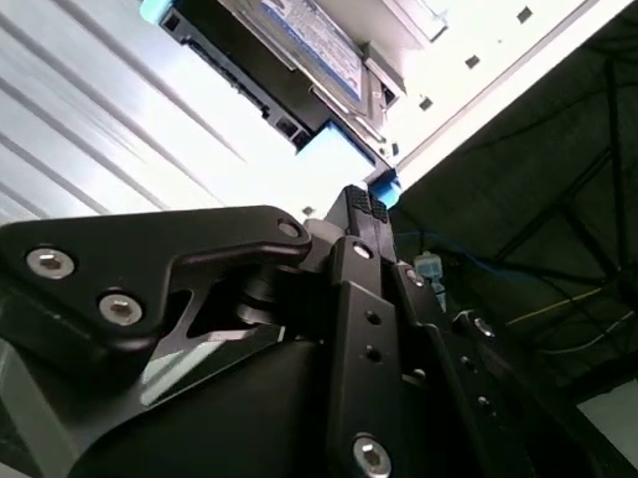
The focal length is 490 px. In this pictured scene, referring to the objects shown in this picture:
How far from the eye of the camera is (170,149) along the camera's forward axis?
0.371 meters

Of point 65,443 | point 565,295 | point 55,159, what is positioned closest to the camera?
point 65,443

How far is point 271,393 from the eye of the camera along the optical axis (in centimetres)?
7.7

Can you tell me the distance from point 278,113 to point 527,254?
1306mm

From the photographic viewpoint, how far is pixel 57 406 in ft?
0.218

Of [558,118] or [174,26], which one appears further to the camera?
[558,118]

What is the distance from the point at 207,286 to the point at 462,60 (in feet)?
0.936

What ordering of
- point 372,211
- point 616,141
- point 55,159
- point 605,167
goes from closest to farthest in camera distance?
point 372,211
point 55,159
point 616,141
point 605,167

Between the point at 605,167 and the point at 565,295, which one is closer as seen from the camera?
the point at 605,167

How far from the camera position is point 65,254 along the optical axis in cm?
7.6

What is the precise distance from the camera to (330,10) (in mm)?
305

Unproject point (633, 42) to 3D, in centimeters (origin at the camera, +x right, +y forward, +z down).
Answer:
(69.9, 107.8, -43.6)

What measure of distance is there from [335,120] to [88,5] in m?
0.228

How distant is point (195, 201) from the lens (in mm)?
393

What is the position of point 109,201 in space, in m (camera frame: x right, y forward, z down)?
(-0.169, 0.398, -0.030)

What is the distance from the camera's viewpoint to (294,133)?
7.70 inches

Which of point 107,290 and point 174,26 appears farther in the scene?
point 174,26

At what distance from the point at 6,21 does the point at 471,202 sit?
1.147 metres

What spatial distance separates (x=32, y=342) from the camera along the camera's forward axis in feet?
0.229

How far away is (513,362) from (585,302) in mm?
1537

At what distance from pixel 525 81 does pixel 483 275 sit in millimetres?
1146

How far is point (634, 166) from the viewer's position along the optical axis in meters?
1.222

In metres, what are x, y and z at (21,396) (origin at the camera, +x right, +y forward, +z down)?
(-0.044, 0.071, 0.023)
